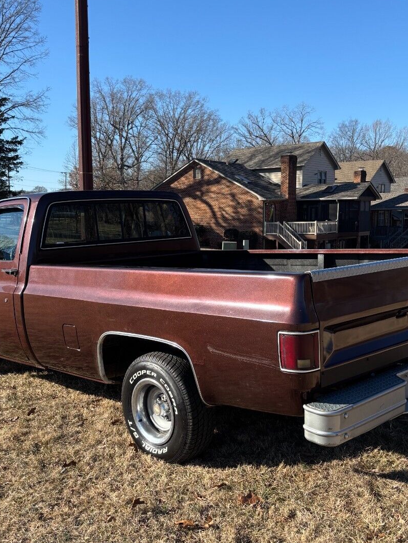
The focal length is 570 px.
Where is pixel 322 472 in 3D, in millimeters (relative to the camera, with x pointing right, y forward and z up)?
(802, 3847, -1366)

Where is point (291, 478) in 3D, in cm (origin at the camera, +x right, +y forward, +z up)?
(58, 377, -138)

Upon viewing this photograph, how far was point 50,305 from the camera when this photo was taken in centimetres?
453

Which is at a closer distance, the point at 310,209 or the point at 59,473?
the point at 59,473

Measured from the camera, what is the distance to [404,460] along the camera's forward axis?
4.03 metres

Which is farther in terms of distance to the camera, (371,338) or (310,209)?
(310,209)

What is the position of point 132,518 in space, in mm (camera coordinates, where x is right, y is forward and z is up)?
(-420, 3302, -1457)

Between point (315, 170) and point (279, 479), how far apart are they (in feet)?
137

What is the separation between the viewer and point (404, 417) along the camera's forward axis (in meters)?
4.74

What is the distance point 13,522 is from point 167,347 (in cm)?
144

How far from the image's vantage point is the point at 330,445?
9.76 feet

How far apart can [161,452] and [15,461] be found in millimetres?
1096

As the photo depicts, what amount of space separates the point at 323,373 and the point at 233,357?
0.52 m

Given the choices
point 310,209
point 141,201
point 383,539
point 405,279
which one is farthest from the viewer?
point 310,209

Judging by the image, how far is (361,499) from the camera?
11.5 ft

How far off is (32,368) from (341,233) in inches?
1449

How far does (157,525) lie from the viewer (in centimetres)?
322

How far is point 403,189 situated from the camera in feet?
190

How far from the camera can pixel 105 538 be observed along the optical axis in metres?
3.11

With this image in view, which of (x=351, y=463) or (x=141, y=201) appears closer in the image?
(x=351, y=463)

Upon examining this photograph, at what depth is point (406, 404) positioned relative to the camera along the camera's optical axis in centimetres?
350

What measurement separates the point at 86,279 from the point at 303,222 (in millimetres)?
33914

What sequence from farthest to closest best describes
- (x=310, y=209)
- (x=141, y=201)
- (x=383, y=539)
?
(x=310, y=209) > (x=141, y=201) > (x=383, y=539)
